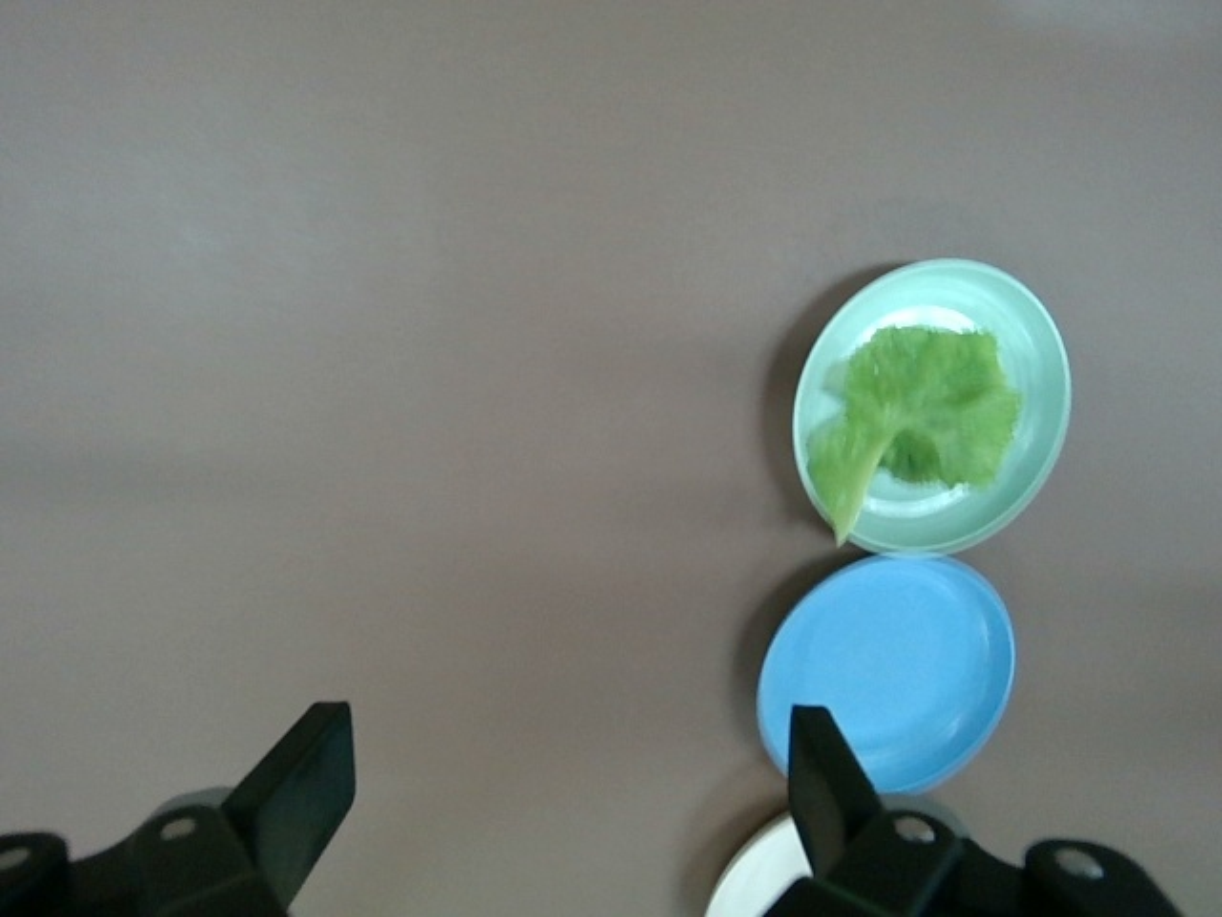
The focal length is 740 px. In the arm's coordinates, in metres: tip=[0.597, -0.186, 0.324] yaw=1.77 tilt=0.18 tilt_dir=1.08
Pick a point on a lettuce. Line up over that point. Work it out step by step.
Lettuce: pixel (917, 409)
Going straight down, the gripper lands at: (531, 462)
Offset right in the picture ≈ 0.259 m
Offset up in the picture ≈ 0.028 m
Picture right, in the arm's axes = (cos(yaw), sin(yaw)) = (cos(1.77), sin(1.77)) = (-0.198, 0.980)
Picture up, in the arm's axes = (-sin(yaw), cos(yaw)) = (-0.980, -0.198)
Move = offset right · picture right + offset up · picture up = 0.259 · (-0.198, 0.980) + 0.028 · (-0.980, -0.198) = (-0.079, 0.248) m
Target = tip + move = (0.597, -0.186) + (-0.079, 0.248) = (0.518, 0.062) m
Distance to move = √((-0.079)² + 0.248²) = 0.260 m
Lined up to begin with (within 0.02 m)? 0.260 ≥ 0.02, so no
